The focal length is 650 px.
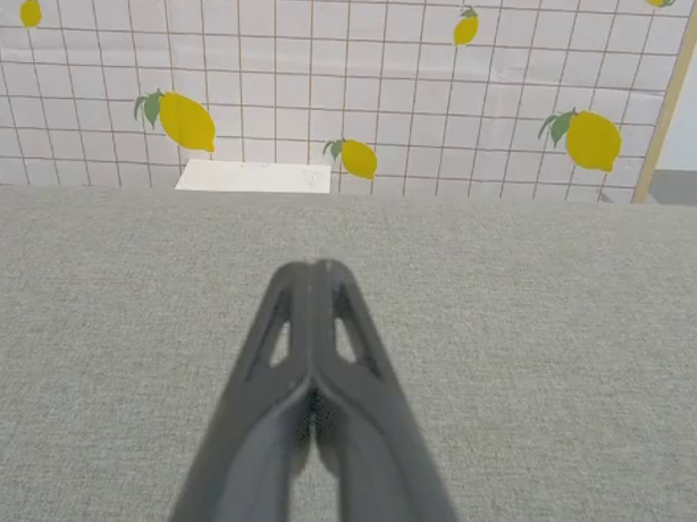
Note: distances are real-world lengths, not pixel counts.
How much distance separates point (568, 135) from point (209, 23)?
523 millimetres

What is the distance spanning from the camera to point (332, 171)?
966 millimetres

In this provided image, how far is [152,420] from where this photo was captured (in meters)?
0.26

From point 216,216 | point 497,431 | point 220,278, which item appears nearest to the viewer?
point 497,431

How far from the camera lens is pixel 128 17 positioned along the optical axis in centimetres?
82.8

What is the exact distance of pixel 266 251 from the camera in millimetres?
373

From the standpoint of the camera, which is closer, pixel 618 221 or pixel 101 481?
pixel 101 481

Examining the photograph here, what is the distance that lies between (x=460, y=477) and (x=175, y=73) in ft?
2.51

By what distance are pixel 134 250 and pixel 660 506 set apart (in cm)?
28.3

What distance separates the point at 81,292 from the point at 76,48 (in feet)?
2.13

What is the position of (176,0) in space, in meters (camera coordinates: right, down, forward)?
(-0.226, -0.344, 0.818)

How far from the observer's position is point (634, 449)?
0.878 feet

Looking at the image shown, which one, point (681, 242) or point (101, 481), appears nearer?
point (101, 481)

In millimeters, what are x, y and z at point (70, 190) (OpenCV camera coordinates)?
(-197, -50, 440)

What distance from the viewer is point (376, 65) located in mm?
874

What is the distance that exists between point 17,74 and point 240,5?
0.34 meters

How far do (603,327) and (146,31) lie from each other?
731 millimetres

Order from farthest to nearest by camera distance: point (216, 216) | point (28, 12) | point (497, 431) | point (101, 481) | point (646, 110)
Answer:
point (646, 110)
point (28, 12)
point (216, 216)
point (497, 431)
point (101, 481)

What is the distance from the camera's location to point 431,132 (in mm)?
932

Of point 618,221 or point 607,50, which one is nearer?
point 618,221

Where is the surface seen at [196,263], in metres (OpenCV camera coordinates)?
(-0.086, 0.001, 0.359)

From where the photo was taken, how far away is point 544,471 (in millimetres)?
256

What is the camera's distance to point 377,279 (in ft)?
1.16
